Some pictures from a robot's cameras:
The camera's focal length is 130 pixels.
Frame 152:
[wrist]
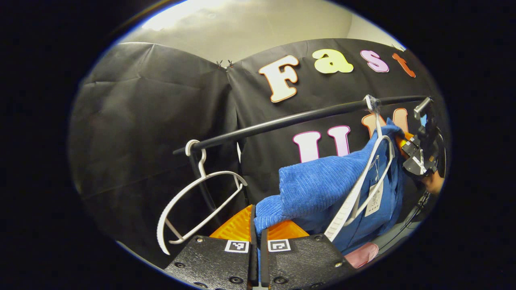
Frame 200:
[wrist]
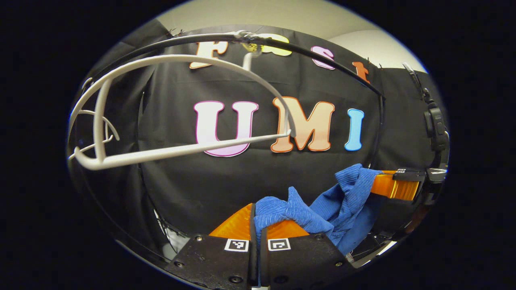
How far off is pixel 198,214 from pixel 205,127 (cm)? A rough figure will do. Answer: 56 cm
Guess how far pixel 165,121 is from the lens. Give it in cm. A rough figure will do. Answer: 56 cm
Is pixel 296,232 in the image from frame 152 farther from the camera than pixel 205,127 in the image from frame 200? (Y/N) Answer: N
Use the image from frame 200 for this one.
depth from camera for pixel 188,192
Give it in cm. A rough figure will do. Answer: 58 cm
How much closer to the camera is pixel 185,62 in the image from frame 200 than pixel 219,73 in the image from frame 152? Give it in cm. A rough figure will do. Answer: 26 cm
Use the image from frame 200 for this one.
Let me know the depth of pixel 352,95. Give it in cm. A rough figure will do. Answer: 59 cm
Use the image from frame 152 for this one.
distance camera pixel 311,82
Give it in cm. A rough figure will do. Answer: 61 cm
